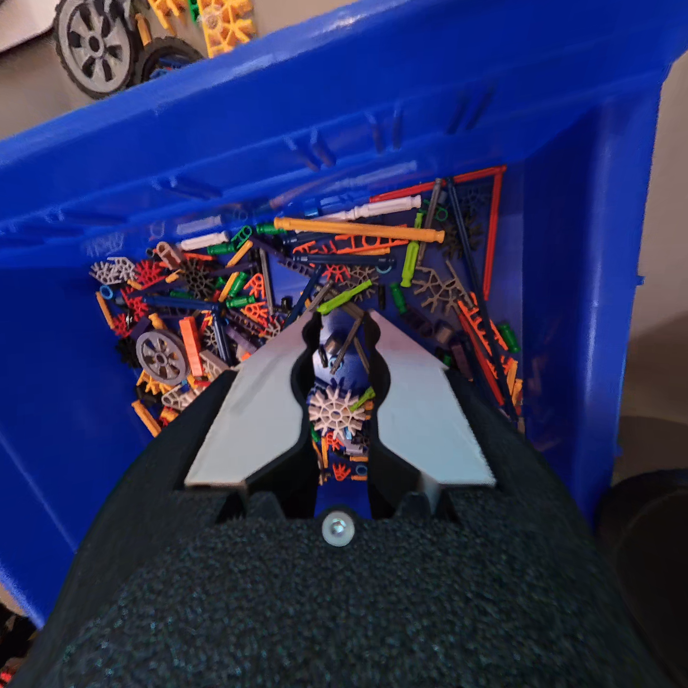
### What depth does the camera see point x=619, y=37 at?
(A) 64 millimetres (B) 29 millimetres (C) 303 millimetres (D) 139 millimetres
(A)

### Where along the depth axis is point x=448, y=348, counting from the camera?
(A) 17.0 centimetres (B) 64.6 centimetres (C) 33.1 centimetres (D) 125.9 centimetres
(A)

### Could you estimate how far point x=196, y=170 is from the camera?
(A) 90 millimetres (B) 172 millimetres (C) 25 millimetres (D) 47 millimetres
(A)

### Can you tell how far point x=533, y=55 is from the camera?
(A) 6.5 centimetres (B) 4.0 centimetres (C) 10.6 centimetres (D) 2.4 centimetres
(A)

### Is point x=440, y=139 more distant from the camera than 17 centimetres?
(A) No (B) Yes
(A)

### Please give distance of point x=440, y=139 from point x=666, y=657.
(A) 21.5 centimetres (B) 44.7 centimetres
(A)

